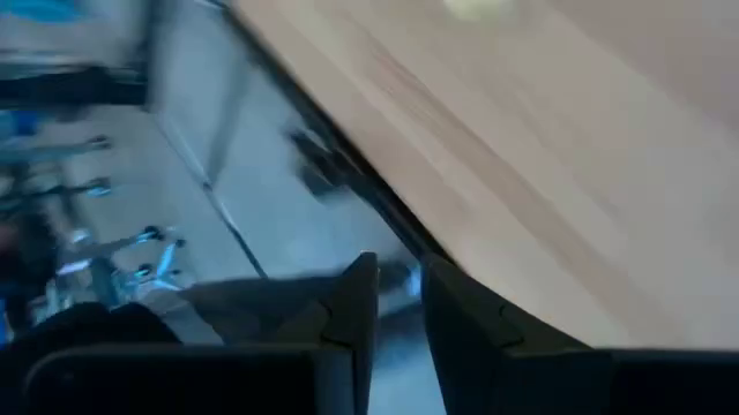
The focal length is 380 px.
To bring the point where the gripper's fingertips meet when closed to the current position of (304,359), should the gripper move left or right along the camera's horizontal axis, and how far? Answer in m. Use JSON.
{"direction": "left", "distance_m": 0.017}

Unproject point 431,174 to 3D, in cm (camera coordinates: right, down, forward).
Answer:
(5.5, -2.7, 32.6)

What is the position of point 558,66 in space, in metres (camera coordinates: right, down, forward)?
(0.124, -0.091, 0.243)

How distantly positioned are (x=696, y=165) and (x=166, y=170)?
311.7 centimetres

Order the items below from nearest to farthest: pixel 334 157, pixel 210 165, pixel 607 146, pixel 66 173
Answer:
pixel 607 146 < pixel 334 157 < pixel 210 165 < pixel 66 173

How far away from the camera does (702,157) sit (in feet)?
0.674

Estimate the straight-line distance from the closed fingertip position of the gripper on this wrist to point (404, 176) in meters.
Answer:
0.242

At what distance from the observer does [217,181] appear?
7.546 ft

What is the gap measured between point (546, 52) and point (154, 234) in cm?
356.8

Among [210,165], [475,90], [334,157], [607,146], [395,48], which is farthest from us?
[210,165]

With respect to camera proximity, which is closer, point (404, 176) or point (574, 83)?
point (574, 83)

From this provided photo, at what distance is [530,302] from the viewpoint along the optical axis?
290 millimetres

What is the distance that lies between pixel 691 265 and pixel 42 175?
4784 mm

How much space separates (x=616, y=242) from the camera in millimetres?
242

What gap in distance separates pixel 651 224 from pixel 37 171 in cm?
475.6

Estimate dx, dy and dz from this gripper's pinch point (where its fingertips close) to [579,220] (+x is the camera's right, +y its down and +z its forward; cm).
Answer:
(13.3, -0.8, 14.5)

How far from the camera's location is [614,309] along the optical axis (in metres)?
0.251

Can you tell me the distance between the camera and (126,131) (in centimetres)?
325.2

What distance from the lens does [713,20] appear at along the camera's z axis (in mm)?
192

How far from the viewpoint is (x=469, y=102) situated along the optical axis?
0.948 ft

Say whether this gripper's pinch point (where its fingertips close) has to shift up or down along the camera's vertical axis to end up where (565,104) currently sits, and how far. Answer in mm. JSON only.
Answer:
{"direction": "up", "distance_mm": 85}

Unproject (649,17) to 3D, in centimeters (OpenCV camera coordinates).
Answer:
(15.7, -10.5, 20.8)

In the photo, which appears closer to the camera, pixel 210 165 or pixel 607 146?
pixel 607 146

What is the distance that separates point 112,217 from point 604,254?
15.726ft

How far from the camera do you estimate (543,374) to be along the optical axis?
0.048 metres

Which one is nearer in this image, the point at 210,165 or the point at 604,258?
the point at 604,258

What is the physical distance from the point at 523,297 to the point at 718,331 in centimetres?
11.2
